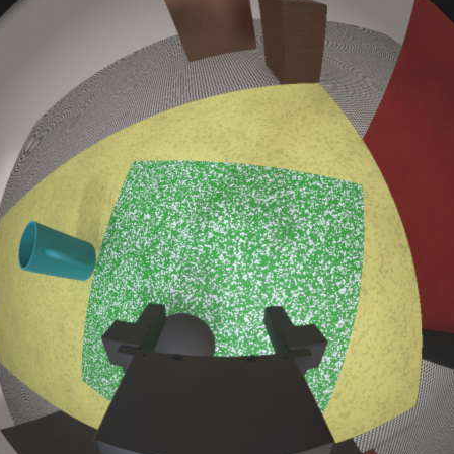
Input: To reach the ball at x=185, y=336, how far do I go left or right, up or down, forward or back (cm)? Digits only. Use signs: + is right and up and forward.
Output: [-2.6, -3.0, +1.1]
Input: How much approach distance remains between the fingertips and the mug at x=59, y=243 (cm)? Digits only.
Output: 7.1
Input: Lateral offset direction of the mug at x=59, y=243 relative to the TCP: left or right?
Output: left
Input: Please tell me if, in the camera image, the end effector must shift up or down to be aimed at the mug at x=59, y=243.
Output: up
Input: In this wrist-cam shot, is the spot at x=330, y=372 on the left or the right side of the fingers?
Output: right
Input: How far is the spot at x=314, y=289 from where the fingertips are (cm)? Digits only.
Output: 12.2
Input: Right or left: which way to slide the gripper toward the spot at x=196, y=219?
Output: left
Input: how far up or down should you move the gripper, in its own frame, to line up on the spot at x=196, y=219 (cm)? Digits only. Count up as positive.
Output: +6.1
